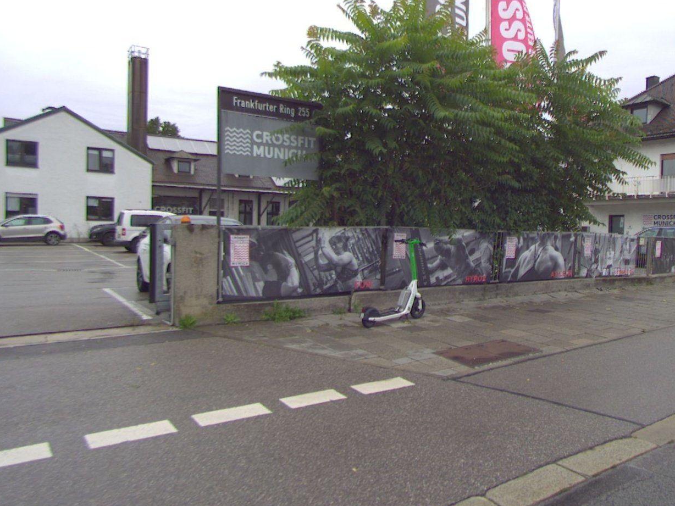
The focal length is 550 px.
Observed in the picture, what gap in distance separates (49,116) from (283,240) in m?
29.7

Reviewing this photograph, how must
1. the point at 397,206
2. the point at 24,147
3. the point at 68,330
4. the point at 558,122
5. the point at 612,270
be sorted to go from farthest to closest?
the point at 24,147 > the point at 612,270 > the point at 558,122 > the point at 397,206 > the point at 68,330

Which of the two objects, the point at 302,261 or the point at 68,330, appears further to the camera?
the point at 302,261

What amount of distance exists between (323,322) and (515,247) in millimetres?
4626

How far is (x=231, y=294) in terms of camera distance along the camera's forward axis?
24.5ft

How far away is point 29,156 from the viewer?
105 ft

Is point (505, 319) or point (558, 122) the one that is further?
point (558, 122)

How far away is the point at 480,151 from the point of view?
8750mm

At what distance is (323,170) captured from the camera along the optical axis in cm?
824

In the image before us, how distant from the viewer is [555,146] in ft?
33.3

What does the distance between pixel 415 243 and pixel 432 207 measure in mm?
1393

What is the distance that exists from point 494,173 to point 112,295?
7.08 meters

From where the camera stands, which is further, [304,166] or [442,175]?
[442,175]

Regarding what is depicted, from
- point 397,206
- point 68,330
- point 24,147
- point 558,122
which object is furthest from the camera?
point 24,147

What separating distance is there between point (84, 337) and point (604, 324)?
6806 millimetres

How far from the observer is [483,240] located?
384 inches

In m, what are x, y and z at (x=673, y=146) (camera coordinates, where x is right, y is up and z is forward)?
(18.12, 5.51, 27.44)

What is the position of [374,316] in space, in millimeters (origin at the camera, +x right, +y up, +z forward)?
(507, -818, 7379)

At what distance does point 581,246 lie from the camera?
1214 cm

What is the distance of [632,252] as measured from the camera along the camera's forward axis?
1255 centimetres

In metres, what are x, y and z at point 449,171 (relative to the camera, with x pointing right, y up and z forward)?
(2.06, 1.43, 9.80)

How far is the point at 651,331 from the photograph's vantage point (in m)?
7.27

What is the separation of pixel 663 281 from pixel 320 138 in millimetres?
10059
